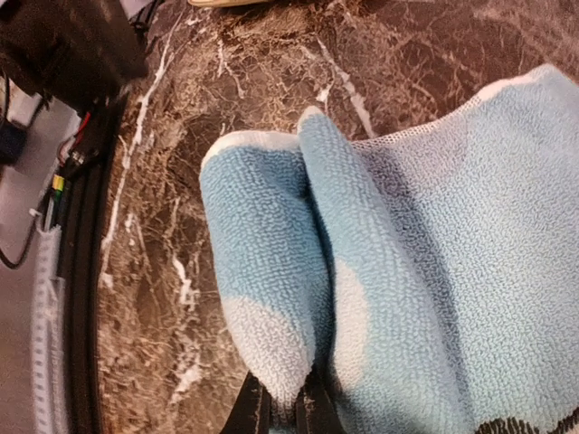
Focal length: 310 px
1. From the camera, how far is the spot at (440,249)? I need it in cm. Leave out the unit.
8.7
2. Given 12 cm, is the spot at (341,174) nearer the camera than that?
Yes.
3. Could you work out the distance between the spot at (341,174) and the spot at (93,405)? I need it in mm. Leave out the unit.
207
